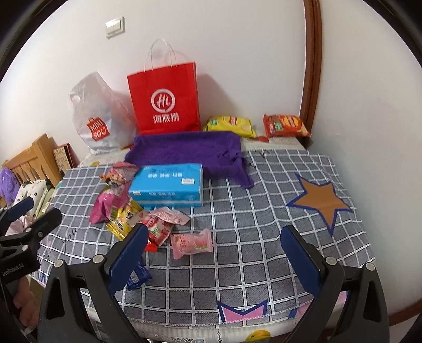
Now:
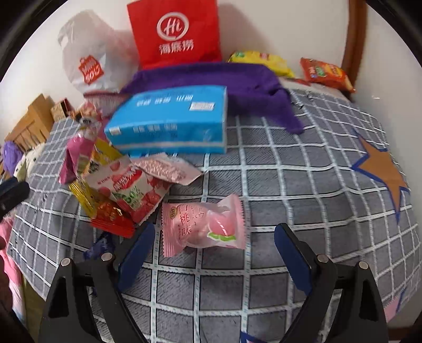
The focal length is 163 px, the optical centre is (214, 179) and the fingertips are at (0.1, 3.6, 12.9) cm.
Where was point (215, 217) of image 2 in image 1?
[197, 239]
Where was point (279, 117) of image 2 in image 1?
[236, 178]
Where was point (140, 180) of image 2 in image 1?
[158, 222]
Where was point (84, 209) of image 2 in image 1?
[118, 239]
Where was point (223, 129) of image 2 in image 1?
[200, 193]
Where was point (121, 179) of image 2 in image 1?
[148, 222]
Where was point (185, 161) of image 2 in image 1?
[180, 212]
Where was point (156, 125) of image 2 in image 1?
[163, 192]
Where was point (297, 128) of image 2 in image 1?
[248, 185]
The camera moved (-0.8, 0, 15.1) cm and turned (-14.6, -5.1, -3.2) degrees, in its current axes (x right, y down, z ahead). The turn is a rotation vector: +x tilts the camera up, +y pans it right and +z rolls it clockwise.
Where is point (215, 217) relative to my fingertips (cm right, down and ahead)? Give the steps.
Same point in image 1: (197, 239)
Lens distortion: too large to triangulate
Depth ≈ 12.6 cm
Right of the camera = (x - centre x) * depth / focal length = (215 - 214) * 12.6 / 163 = 0.1 cm
Down from the camera = (y - centre y) * depth / focal length = (217 - 179) * 12.6 / 163 = 2.9 cm
From the fingertips = (right, down, depth) - fingertips = (0.1, 2.9, 12.6) - (0.1, 3.6, 12.9) = (0.0, -0.7, -0.3) cm
Is that point where the fingertips would close? yes
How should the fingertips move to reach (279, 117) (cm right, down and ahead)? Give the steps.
Same point in image 1: (236, 178)
Lens distortion: too large to triangulate
Depth ≈ 22.4 cm
Right of the camera ≈ 10.0 cm
Down from the camera ≈ -9.6 cm
From the fingertips = (right, down, depth) - fingertips = (10.0, -9.6, 22.4) - (0.1, 3.6, 12.9) = (9.9, -13.2, 9.5) cm
Is that point where the fingertips would close? no
